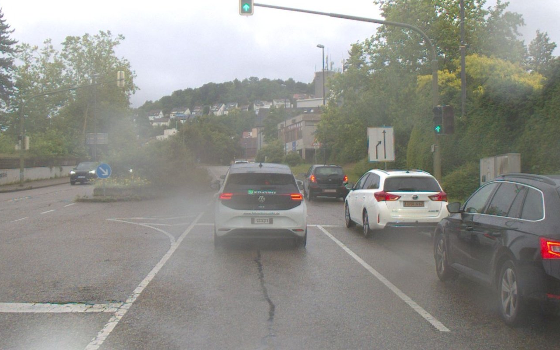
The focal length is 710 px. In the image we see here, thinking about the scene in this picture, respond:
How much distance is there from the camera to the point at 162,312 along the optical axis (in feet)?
24.6

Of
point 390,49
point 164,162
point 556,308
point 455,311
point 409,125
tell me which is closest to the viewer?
point 556,308

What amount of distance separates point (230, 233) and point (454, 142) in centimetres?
1429

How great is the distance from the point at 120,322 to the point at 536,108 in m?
16.8

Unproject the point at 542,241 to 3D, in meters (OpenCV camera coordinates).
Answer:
(2.36, 0.57, 6.42)

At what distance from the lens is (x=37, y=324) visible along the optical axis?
686 cm

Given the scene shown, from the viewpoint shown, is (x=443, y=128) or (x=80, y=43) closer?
(x=443, y=128)

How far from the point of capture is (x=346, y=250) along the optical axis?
12.9 meters

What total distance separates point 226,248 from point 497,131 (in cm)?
1243

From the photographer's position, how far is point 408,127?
35.1 metres

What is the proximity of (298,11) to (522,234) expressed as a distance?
16.9 meters

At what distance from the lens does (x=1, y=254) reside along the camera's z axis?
12.3 metres

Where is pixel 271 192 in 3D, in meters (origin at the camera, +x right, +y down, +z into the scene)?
(-0.17, 0.30, 12.76)

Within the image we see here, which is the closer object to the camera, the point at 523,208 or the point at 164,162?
the point at 523,208

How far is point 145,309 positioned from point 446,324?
313cm

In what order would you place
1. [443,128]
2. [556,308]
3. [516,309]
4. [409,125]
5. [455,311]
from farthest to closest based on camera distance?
[409,125] > [443,128] > [455,311] > [516,309] > [556,308]

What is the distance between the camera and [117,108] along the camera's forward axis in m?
76.3

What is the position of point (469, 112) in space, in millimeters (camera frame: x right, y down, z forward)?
(6581, -2068, 24617)

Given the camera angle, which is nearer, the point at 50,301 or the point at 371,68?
the point at 50,301

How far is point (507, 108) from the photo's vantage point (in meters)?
21.9

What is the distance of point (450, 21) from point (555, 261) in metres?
41.3

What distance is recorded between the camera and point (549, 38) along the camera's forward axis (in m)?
70.6

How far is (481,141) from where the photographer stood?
23187 mm
